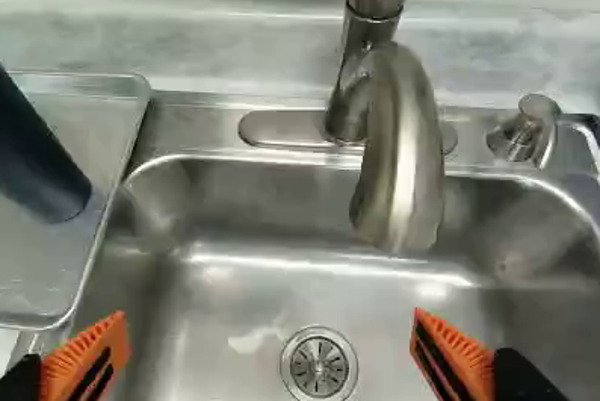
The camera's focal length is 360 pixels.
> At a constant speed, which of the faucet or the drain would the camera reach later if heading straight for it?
the drain
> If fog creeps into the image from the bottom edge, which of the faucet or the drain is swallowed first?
the drain
